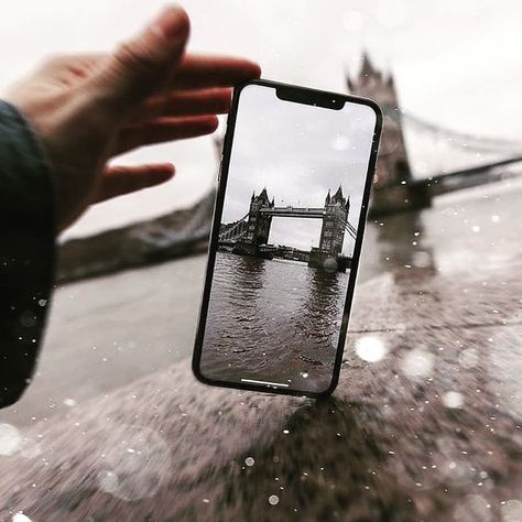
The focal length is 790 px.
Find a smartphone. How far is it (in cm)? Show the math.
Location: (285, 238)
Opposite edges: (261, 390), (310, 90)
Span in the image = √((310 - 261)² + (390 - 90)²) = 304 px
Physical span ≈ 15.3 cm
Depth = focal length × physical span / span in the image = 790 × 15.3 / 304 = 39.8 cm
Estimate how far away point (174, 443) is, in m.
0.357
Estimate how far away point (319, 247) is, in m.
0.401
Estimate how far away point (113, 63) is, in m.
0.368
